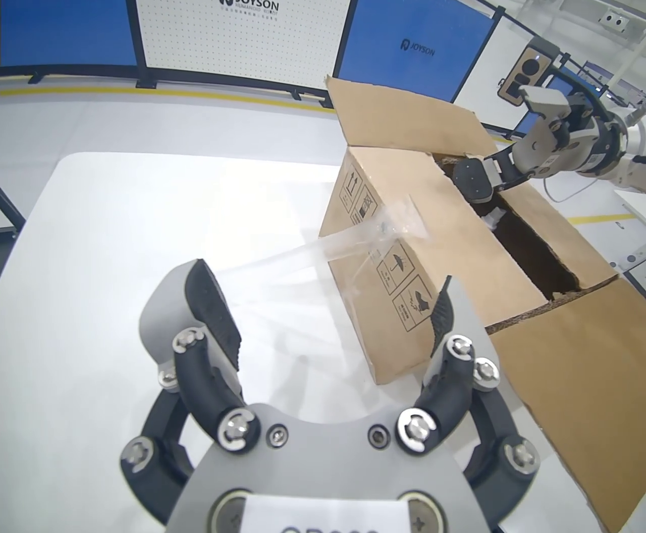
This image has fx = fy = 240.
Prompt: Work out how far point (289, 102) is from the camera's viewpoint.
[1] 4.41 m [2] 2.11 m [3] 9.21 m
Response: [2]

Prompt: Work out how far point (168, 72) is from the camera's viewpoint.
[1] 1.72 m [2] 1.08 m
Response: [1]

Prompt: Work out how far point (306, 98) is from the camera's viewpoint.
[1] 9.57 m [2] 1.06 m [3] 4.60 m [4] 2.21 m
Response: [4]

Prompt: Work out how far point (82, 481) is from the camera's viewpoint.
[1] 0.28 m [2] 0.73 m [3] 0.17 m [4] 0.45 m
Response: [3]

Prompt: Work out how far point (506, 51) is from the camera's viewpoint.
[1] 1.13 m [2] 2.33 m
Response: [2]

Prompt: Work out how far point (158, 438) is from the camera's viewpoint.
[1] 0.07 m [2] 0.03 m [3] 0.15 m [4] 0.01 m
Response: [1]

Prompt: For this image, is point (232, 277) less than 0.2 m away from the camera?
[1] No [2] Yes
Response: [1]

